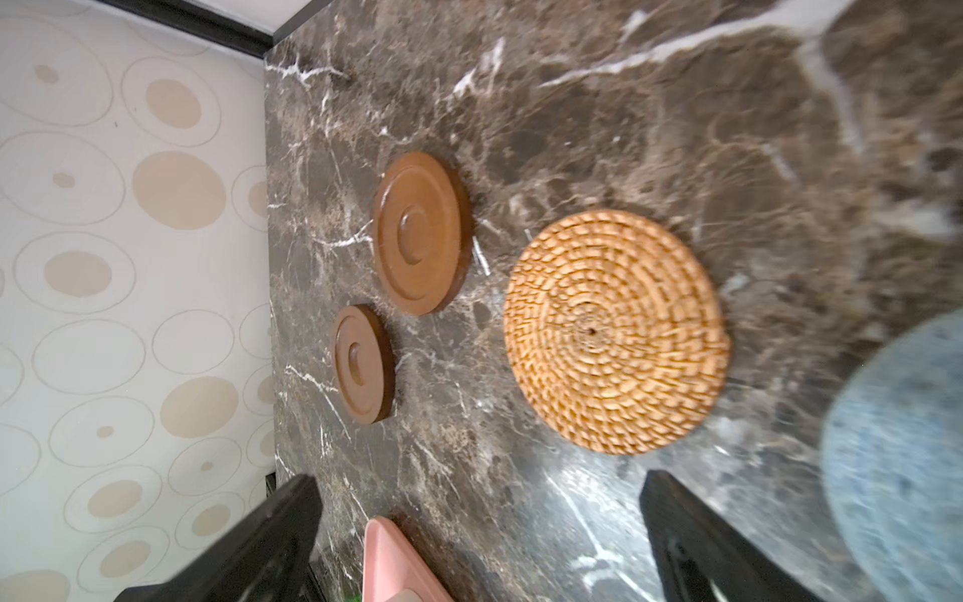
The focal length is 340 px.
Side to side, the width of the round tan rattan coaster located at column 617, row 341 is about 10cm.
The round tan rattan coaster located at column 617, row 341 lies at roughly 15cm from the camera.
